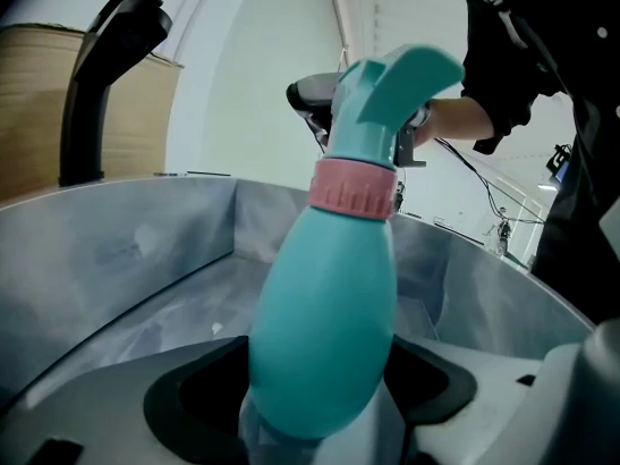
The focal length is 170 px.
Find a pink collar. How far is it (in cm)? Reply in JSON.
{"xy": [353, 188], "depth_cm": 5.2}
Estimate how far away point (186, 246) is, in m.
0.194
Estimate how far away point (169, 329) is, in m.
0.132
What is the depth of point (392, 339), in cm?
7.0
